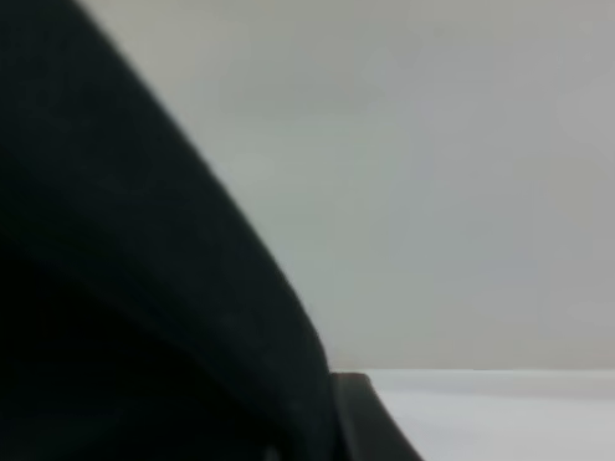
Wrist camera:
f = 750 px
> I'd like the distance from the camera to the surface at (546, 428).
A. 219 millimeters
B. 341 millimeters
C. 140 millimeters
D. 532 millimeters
D
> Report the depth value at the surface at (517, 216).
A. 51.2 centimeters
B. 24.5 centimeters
A
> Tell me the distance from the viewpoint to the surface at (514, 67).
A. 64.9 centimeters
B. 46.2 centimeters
B
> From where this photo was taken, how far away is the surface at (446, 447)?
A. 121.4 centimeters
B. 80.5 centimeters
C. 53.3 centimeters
C
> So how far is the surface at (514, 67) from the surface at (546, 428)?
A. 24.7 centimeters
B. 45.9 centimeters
A
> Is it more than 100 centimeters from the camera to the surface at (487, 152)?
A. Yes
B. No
B
